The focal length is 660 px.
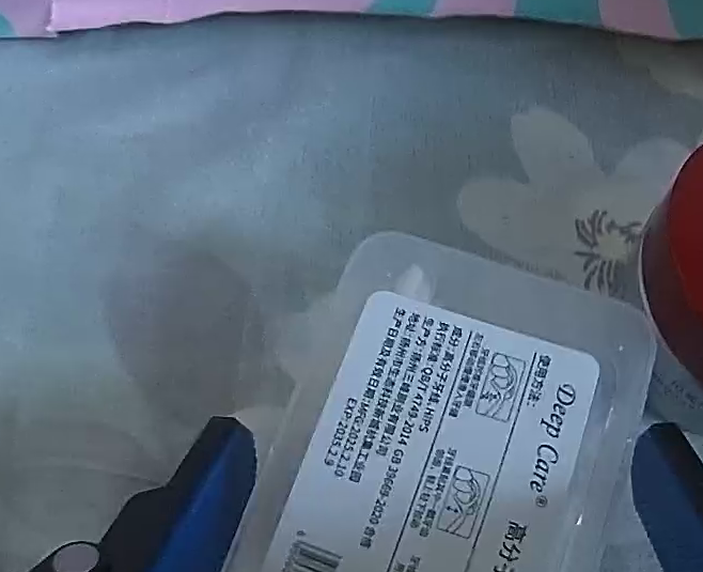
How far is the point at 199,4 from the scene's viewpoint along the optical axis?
18.4 cm

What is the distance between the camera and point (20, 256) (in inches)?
6.28

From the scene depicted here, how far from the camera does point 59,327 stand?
0.15m

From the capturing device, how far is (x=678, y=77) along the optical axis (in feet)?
0.55

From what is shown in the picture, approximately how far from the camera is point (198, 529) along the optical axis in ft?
0.28

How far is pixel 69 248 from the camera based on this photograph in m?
0.16

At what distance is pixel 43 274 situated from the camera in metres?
0.16

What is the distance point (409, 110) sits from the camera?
168 mm

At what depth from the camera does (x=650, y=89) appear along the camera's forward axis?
0.549 feet
